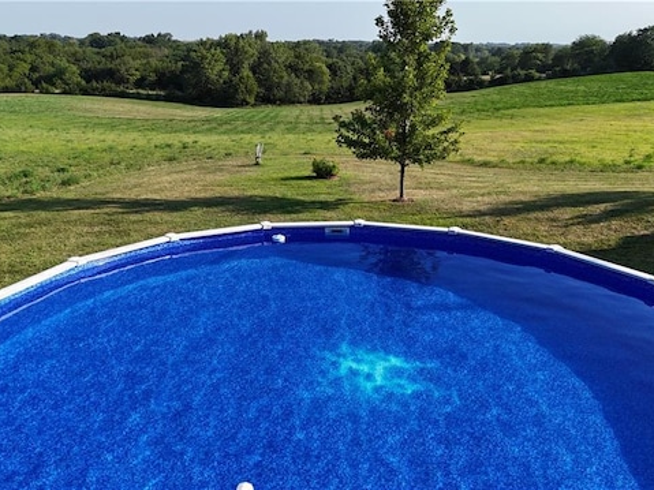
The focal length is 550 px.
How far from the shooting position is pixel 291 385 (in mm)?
9115

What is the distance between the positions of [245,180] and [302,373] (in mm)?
13225

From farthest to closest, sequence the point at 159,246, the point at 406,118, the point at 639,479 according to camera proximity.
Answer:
the point at 406,118 > the point at 159,246 > the point at 639,479

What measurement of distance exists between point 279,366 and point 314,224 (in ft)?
20.7

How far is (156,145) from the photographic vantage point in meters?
34.8

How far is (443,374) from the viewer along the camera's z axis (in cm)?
951

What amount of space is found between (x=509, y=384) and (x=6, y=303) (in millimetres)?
9326

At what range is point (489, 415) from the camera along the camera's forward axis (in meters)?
8.40

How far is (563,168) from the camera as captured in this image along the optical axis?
25.7m

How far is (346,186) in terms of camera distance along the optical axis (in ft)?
66.9

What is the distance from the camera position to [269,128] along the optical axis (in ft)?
162

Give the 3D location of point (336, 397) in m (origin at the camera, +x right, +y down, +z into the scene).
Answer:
(0.15, 2.44, 8.83)

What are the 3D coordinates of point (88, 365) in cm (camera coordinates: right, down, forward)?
(-413, 207, 945)

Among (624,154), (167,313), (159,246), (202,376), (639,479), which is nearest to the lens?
(639,479)

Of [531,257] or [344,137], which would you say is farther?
[344,137]

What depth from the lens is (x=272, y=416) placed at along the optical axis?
8266 mm

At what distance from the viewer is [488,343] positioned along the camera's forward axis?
1063 cm

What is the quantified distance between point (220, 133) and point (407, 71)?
106 ft

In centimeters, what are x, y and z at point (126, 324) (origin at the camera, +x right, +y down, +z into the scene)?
(-401, 158, 1095)

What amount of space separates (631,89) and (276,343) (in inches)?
2565

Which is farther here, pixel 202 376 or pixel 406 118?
pixel 406 118

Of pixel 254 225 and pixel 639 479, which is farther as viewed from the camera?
pixel 254 225

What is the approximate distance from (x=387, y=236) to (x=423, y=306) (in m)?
3.47
